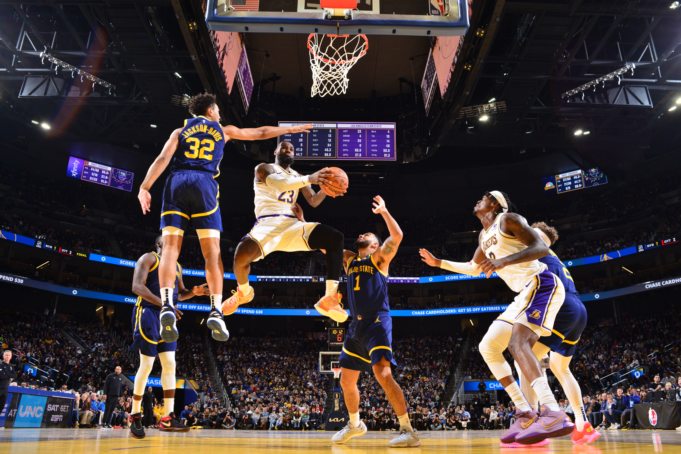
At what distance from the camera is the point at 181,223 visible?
14.7 feet

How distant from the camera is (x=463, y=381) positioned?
24.8 m

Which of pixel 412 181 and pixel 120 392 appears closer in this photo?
pixel 120 392

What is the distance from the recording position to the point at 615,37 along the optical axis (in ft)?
52.7

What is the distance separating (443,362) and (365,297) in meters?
22.6

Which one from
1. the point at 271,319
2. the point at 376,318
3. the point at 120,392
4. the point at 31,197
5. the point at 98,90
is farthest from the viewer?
the point at 271,319

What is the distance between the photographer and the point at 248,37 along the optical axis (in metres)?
17.9

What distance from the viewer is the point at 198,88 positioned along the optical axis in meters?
17.5

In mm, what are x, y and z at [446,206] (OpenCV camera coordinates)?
(7547, -1457, 33562)

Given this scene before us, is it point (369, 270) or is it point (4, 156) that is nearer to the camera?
point (369, 270)

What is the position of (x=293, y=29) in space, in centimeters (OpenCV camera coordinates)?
(-59, -247, 589)

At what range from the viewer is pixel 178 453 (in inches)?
136

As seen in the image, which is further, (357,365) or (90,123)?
(90,123)

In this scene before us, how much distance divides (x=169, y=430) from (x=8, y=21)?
1745cm

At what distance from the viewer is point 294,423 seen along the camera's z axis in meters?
18.7

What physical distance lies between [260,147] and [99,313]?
17.5 m

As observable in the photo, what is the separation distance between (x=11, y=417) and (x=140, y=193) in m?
9.78

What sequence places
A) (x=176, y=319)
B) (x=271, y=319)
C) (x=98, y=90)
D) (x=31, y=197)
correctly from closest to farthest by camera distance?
(x=176, y=319), (x=98, y=90), (x=31, y=197), (x=271, y=319)

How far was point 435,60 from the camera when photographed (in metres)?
15.4

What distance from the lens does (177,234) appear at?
447 centimetres

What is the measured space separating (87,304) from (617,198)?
3254cm

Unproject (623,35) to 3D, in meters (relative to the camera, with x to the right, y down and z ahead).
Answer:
(9.87, -6.68, 16.38)

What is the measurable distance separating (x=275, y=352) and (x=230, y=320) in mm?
5048
